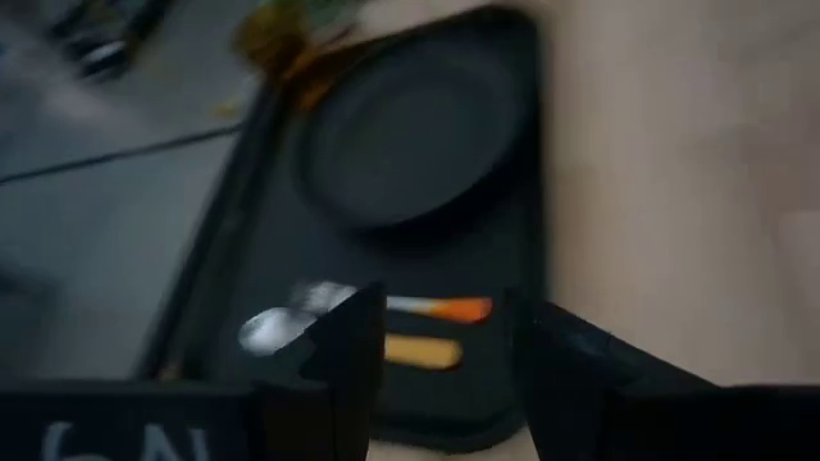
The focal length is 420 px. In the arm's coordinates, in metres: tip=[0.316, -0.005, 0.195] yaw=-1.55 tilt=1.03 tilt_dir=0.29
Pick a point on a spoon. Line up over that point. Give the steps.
Spoon: at (277, 325)
Going straight down, the gripper lands at: (559, 435)
Offset right in the image: about -0.237 m
Offset up in the image: about 0.110 m
Image right, in the arm's axes = (cos(yaw), sin(yaw)) = (cos(-1.55), sin(-1.55)) = (0.021, -1.000)
Image up, in the arm's axes = (-sin(yaw), cos(yaw)) = (1.000, 0.021)
Move = offset right * image right + offset up * image up = -0.237 * (0.021, -1.000) + 0.110 * (1.000, 0.021) = (0.105, 0.239) m
Target = tip + move = (0.316, -0.005) + (0.105, 0.239) = (0.421, 0.234) m
Distance to move = sqrt(0.105^2 + 0.239^2) = 0.261 m
Already lined up (within 0.02 m)? 0.261 >= 0.02, so no
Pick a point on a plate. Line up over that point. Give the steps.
Plate: at (417, 135)
Going straight down, the gripper lands at: (559, 435)
Offset right in the image: about -0.085 m
Offset up in the image: about 0.293 m
Image right, in the arm's axes = (cos(yaw), sin(yaw)) = (cos(-1.55), sin(-1.55)) = (0.021, -1.000)
Image up, in the arm's axes = (-sin(yaw), cos(yaw)) = (1.000, 0.021)
Move = offset right * image right + offset up * image up = -0.085 * (0.021, -1.000) + 0.293 * (1.000, 0.021) = (0.291, 0.091) m
Target = tip + move = (0.316, -0.005) + (0.291, 0.091) = (0.607, 0.086) m
Distance to move = sqrt(0.291^2 + 0.091^2) = 0.305 m
Already lined up (within 0.02 m)? 0.305 >= 0.02, so no
